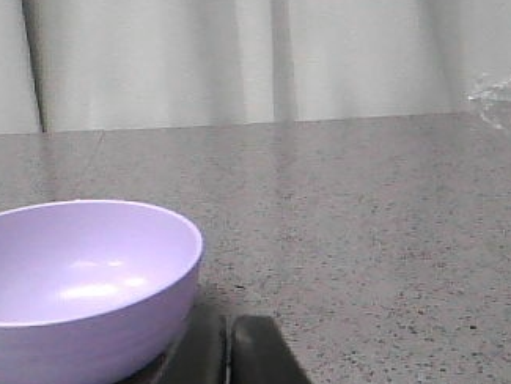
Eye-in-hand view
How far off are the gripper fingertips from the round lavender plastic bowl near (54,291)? roughly 300 millimetres
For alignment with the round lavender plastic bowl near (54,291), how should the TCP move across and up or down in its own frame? 89 millimetres to the left; 129 millimetres down
